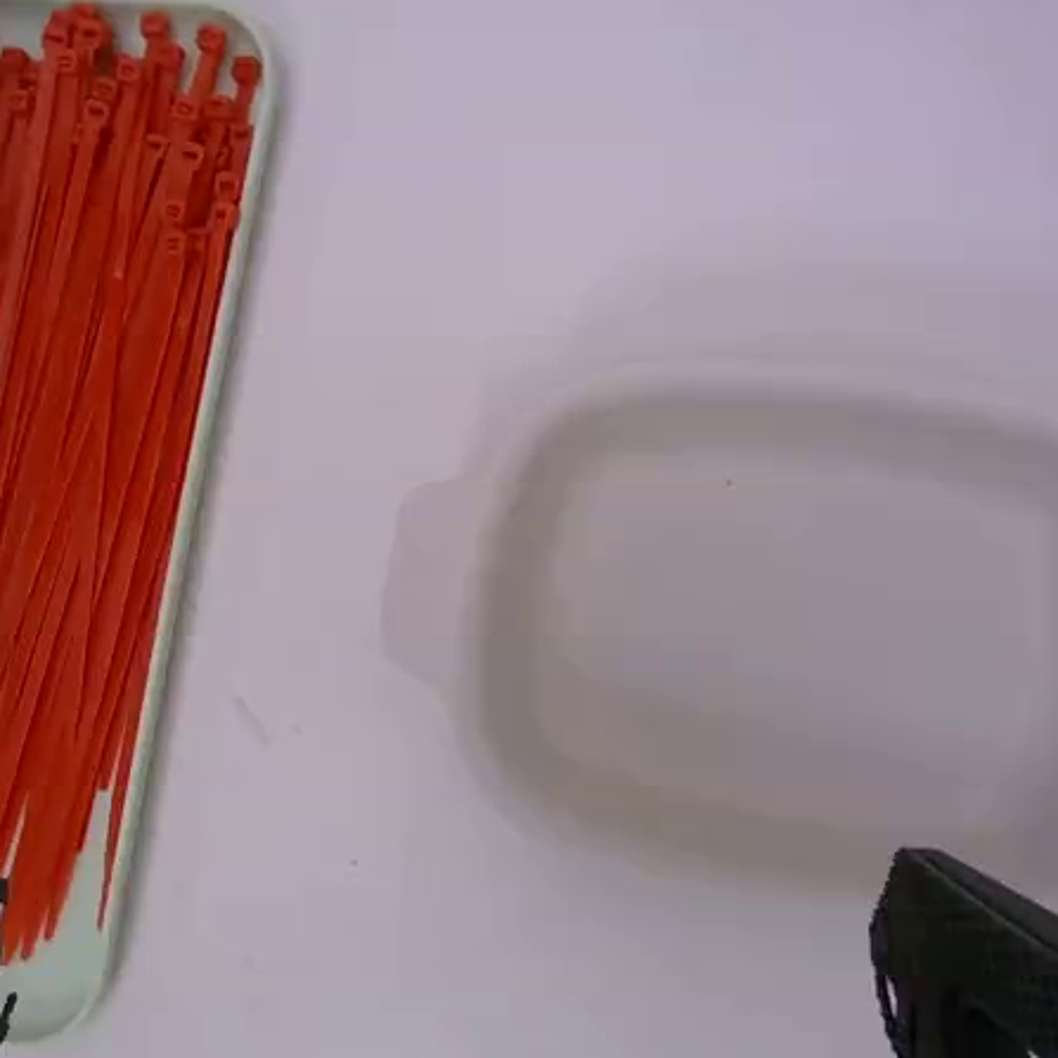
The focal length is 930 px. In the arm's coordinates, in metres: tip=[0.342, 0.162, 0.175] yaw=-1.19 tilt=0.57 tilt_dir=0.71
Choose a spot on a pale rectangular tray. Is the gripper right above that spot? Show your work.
Pale rectangular tray: at (57, 985)
Where the gripper would land: (579, 731)
Offset right in the picture ≈ -0.187 m
Offset up in the picture ≈ -0.092 m
Picture right, in the arm's axes = (cos(yaw), sin(yaw)) = (cos(-1.19), sin(-1.19)) = (0.372, -0.928)
Picture up, in the arm's axes = (-sin(yaw), cos(yaw)) = (0.928, 0.372)
Move = offset right × picture right + offset up × picture up = -0.187 × (0.372, -0.928) + (-0.092) × (0.928, 0.372) = (-0.155, 0.139) m
Goal = tip + move = (0.342, 0.162) + (-0.155, 0.139) = (0.187, 0.301) m
Distance to move = √((-0.155)² + 0.139²) = 0.208 m
Lined up (within 0.02 m)? 0.208 ≥ 0.02, so no
